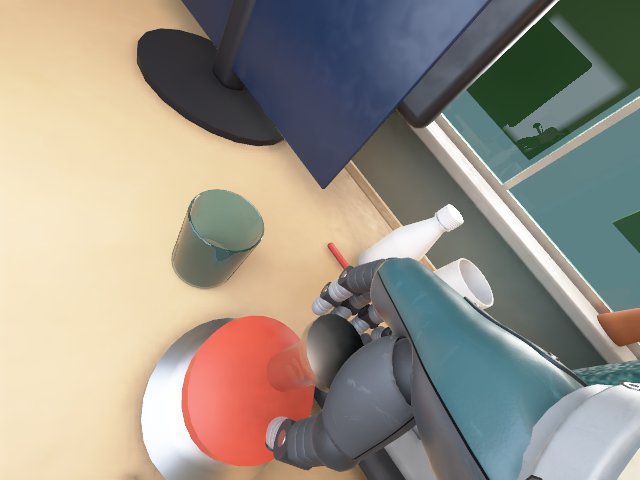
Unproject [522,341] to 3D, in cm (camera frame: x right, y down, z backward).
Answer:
(5.7, 2.9, -7.5)

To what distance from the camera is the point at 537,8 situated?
21.1 cm

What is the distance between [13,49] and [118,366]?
36.2 cm

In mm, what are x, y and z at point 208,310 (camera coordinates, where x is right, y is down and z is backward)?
(-110, 70, -263)

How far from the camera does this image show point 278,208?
39.2 cm

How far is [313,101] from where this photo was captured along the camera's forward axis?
349mm

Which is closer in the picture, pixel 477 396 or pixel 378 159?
pixel 477 396

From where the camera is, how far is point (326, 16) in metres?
0.304

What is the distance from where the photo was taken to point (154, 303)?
240mm

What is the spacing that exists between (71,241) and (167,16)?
491 millimetres

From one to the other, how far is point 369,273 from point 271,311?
18.2 cm

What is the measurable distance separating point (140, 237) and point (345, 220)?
12.12 inches

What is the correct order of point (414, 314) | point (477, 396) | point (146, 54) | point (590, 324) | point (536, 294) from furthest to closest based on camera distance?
point (536, 294)
point (590, 324)
point (146, 54)
point (414, 314)
point (477, 396)

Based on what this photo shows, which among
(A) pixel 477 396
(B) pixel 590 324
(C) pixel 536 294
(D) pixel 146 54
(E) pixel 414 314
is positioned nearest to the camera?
(A) pixel 477 396

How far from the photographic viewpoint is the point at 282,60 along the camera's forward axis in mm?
357

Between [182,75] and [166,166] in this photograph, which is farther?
[182,75]

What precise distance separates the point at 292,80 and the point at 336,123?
0.295 ft

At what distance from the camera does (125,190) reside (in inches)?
10.93

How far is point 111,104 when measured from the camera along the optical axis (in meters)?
0.322

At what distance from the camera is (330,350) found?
118 mm

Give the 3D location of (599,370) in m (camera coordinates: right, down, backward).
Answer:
(0.430, 0.201, -0.408)

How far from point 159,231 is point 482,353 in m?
0.296

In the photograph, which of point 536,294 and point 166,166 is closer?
point 166,166
